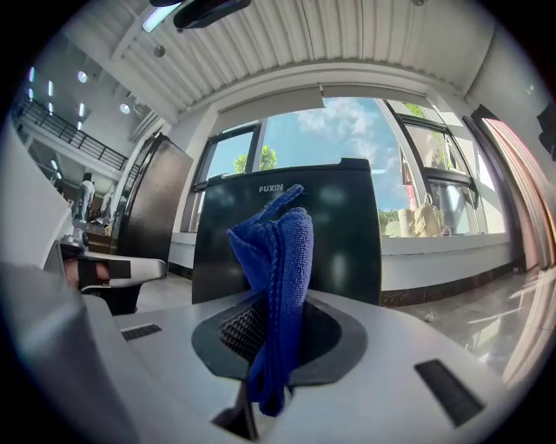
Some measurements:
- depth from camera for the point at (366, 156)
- 43.0 in
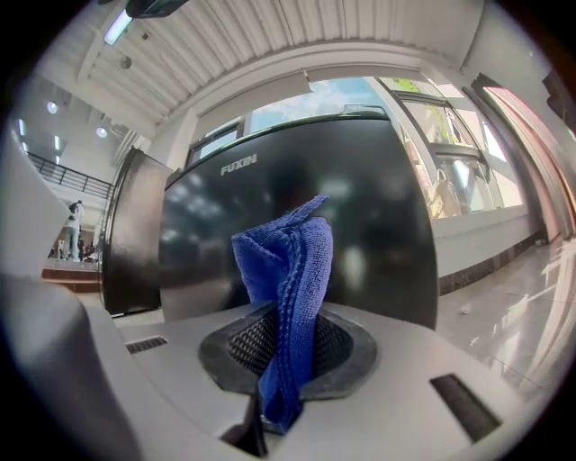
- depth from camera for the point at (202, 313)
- 5.5 in
